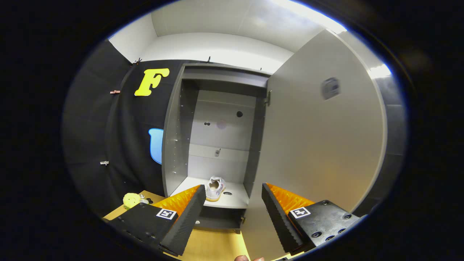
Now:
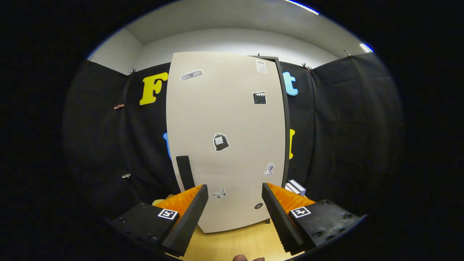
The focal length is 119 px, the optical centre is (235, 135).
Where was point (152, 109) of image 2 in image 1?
[145, 102]
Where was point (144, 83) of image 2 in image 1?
[144, 75]
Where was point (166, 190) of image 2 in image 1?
[140, 185]
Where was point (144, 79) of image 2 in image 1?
[145, 71]
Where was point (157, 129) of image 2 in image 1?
[144, 123]
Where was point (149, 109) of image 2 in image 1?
[142, 101]
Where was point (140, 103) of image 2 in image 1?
[135, 93]
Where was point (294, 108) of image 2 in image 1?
hidden
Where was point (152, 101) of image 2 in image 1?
[147, 94]
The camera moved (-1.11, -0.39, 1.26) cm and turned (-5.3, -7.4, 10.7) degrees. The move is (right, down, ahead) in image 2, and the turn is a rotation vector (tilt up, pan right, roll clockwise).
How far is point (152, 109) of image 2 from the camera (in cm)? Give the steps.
Same point in image 1: (145, 102)
Lens distortion: too large to triangulate
Depth by eye ≈ 72.8 cm
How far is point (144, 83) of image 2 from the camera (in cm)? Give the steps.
Same point in image 1: (144, 75)
Lens distortion: too large to triangulate
Depth by eye ≈ 69.6 cm
